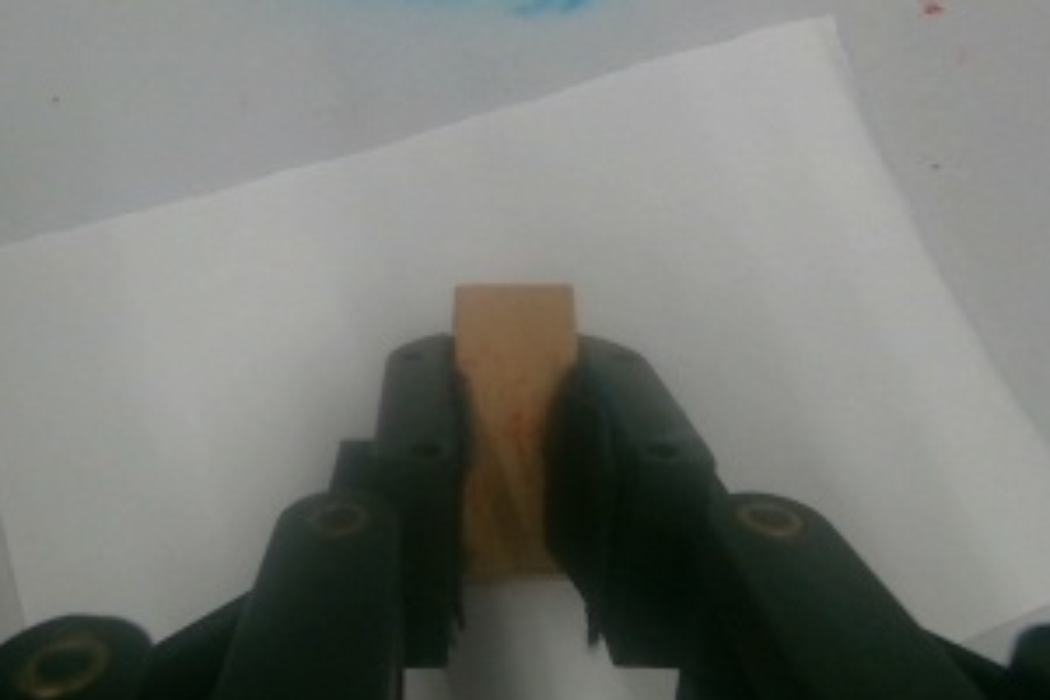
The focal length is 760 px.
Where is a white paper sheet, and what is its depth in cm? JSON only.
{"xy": [183, 330], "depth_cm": 11.6}
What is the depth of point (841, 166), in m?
0.130
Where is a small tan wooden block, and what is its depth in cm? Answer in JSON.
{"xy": [512, 320], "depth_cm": 9.4}
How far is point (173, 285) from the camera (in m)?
0.118
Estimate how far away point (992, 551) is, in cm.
11.1
